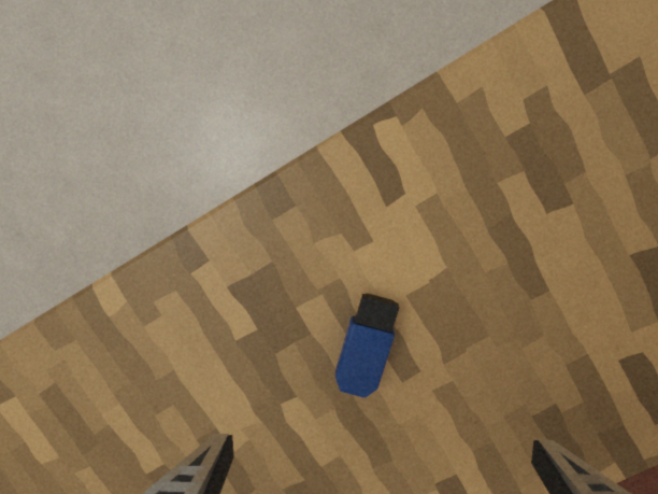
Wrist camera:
the plug @ (x=367, y=346) to the spot at pixel (x=24, y=336) straight line	155 mm
the spot at pixel (x=30, y=27) distance from viewpoint	823 mm
depth at the plug @ (x=367, y=346)	172 mm
the spot at pixel (x=526, y=88) distance from lens	159 mm
spatial distance the spot at pixel (x=526, y=88) to the spot at pixel (x=175, y=399)	198 mm
range to the spot at pixel (x=119, y=338)	190 mm
viewer distance to the spot at pixel (x=24, y=336)	192 mm
